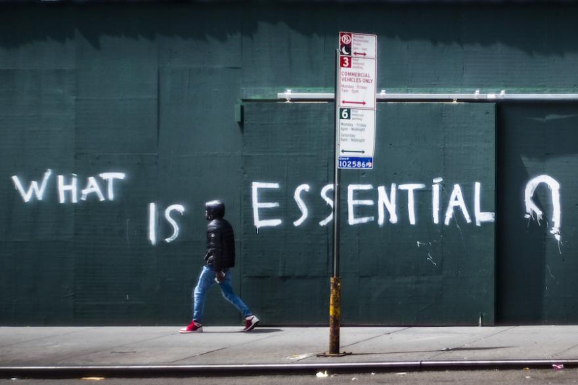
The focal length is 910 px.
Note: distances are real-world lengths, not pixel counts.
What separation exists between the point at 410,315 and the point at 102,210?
4530 millimetres

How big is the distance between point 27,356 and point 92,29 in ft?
15.9

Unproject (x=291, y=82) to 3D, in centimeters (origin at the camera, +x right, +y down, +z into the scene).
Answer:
(4, -153, 1268)

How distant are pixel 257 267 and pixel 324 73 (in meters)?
2.85

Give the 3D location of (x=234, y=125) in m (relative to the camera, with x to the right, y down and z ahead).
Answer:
(-0.76, -0.93, 12.67)

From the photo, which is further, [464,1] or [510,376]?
[464,1]

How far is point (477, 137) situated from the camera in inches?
490

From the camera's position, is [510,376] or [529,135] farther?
[529,135]

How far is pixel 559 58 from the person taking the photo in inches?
494

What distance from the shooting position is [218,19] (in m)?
12.8

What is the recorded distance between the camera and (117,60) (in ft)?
42.0

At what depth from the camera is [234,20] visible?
12.8 m

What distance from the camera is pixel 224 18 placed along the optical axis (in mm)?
12758

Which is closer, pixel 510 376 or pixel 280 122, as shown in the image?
pixel 510 376

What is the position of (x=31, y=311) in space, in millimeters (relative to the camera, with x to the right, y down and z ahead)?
(-3642, 1693, 12875)

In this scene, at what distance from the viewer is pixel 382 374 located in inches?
367

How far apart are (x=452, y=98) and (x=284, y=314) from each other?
3.78m

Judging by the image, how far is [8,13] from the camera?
1291cm

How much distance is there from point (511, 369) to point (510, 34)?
17.2ft

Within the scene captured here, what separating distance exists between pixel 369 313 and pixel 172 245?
114 inches

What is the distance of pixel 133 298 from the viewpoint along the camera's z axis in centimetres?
1275
